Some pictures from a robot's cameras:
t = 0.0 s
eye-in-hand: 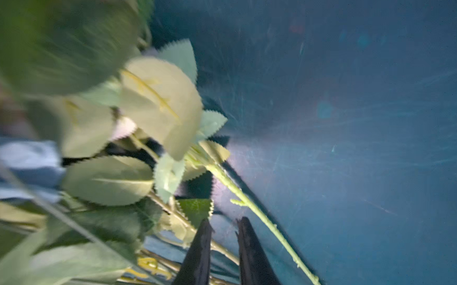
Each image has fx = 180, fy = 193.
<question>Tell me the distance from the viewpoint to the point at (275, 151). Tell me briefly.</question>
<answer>About 136 mm.</answer>
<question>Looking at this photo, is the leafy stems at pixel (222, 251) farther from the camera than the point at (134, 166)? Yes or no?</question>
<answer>Yes</answer>
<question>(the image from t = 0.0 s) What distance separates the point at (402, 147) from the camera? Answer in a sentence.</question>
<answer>Its depth is about 145 mm.</answer>
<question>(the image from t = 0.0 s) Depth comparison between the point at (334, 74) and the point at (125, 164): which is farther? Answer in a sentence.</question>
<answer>The point at (334, 74) is farther.</answer>
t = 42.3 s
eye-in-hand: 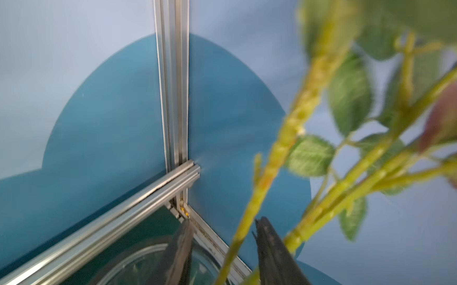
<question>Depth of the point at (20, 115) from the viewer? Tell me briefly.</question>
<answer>Estimated at 161 mm.</answer>
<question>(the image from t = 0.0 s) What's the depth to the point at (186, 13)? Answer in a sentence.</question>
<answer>Its depth is about 99 mm.</answer>
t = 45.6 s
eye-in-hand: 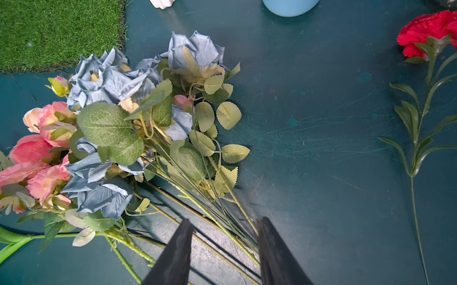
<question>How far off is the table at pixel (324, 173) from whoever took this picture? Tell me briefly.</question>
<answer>Roughly 258 mm.</answer>
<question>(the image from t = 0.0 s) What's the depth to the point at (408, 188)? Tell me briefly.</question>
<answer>Close to 160 mm.</answer>
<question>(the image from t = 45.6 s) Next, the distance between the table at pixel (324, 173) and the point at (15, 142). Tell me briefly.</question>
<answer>Looks like 588 mm.</answer>
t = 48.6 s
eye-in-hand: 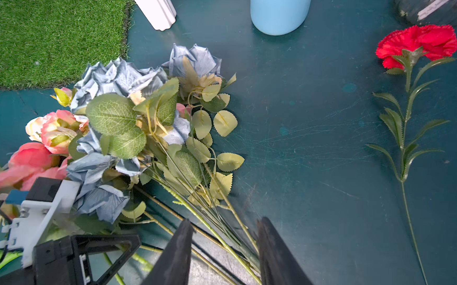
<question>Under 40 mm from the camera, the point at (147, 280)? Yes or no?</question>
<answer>No</answer>
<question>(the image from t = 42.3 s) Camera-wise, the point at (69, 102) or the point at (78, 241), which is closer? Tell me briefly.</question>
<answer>The point at (69, 102), I think.</answer>
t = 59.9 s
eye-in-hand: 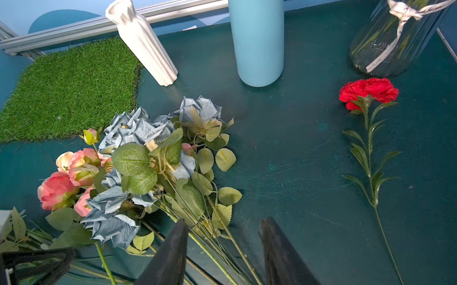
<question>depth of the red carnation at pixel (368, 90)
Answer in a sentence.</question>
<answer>It's roughly 289 mm from the lens.</answer>
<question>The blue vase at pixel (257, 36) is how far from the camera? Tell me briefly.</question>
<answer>Around 275 mm.</answer>
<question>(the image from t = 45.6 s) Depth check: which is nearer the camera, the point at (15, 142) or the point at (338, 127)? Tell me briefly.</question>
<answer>The point at (338, 127), I think.</answer>
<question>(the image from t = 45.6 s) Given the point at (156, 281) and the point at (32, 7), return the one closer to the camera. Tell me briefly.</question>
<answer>The point at (156, 281), I think.</answer>
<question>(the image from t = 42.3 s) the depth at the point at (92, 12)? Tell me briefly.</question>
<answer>170 mm, roughly.</answer>
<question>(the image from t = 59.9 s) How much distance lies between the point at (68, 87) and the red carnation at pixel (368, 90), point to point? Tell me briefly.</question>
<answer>approx 768 mm</answer>
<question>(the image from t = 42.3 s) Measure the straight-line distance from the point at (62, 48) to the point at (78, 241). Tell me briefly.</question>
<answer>231 mm</answer>
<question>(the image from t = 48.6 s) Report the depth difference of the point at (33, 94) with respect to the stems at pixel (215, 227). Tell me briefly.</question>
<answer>Estimated 120 mm.</answer>
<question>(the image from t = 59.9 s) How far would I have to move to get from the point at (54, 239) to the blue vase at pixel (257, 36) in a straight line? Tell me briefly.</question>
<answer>Straight line: 521 mm.</answer>
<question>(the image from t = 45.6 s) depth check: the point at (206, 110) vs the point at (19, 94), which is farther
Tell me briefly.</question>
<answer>Looks like the point at (19, 94).</answer>
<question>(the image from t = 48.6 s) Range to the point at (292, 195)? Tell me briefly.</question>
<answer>About 259 mm.</answer>
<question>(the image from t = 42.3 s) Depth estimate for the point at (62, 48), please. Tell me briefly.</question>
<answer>Approximately 165 mm.</answer>
